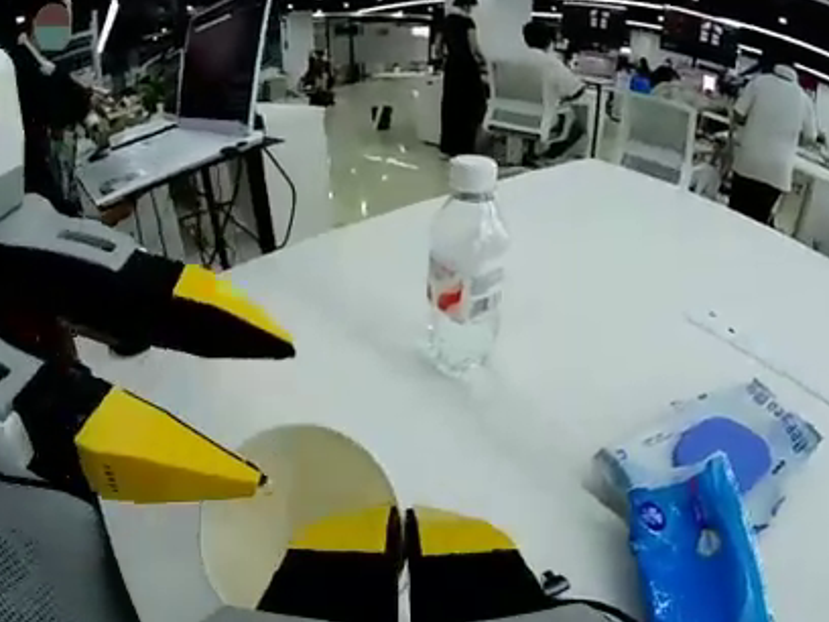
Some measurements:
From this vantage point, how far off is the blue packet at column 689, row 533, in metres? 0.187 metres from the camera.
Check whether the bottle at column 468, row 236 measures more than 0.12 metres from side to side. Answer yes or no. No.
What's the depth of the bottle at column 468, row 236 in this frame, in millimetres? Close to 292 millimetres.
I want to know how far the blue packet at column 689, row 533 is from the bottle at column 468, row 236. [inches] Roughly 9.6 inches.
